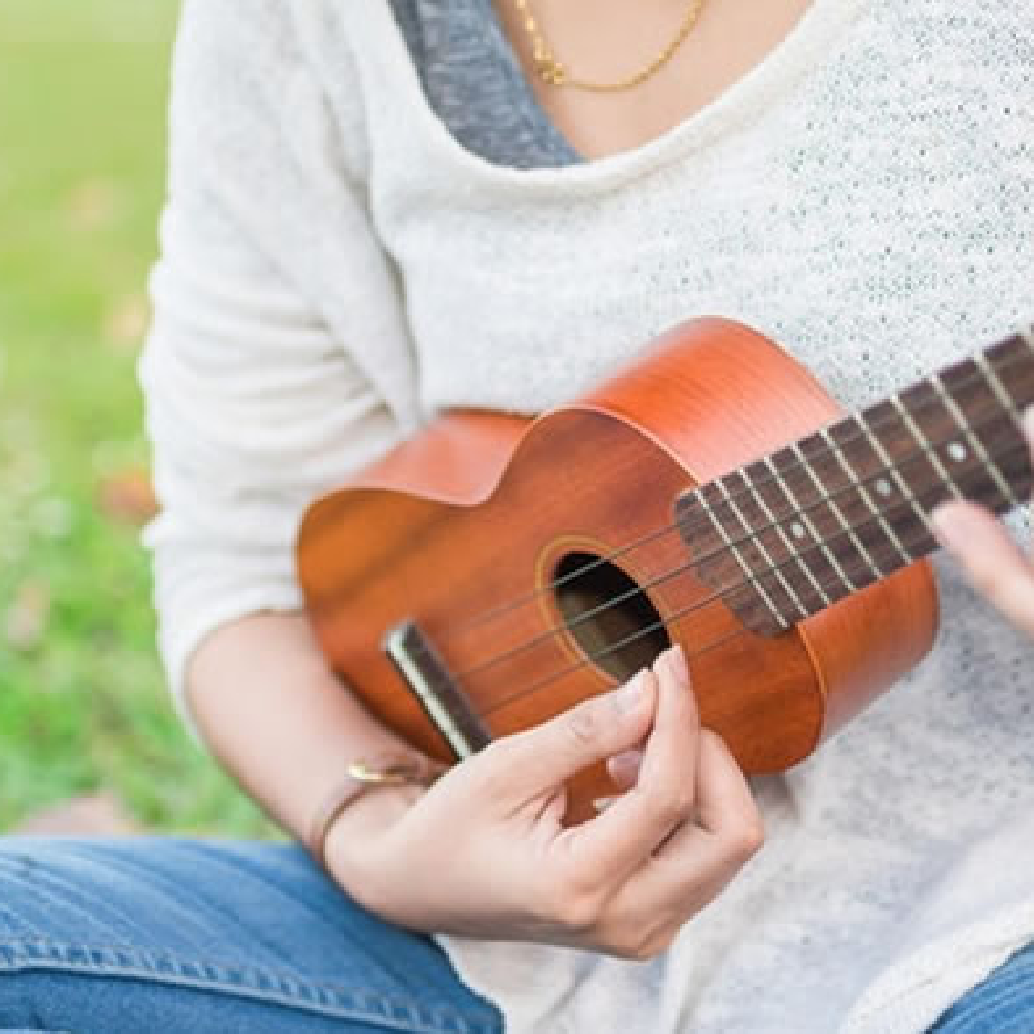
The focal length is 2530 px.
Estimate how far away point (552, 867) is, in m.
0.932
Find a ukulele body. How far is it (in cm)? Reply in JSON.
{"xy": [570, 513], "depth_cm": 98.2}
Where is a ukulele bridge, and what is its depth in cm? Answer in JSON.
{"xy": [434, 691], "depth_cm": 108.1}
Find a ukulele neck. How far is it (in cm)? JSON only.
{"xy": [885, 476], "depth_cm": 83.5}
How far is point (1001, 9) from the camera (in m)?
0.906
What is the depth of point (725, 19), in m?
0.987
